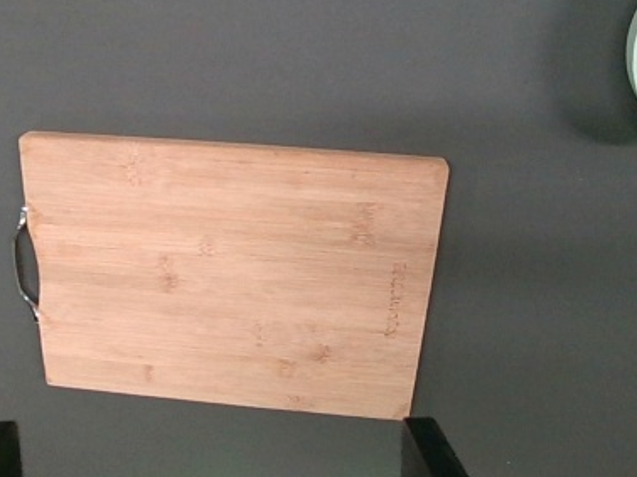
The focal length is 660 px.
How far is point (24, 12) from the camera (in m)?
0.484
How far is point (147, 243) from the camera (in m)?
0.533
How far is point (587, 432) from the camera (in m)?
0.571
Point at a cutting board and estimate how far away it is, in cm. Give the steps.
Position in the image: (251, 275)
Edges: (35, 260), (428, 289)
Span in pixels = √((428 - 35)² + (289 - 260)²) = 394 px
Real span ≈ 32.6 cm
Distance from the camera = focal length · real span / span in pixels = 660 · 32.6 / 394 = 54.6 cm
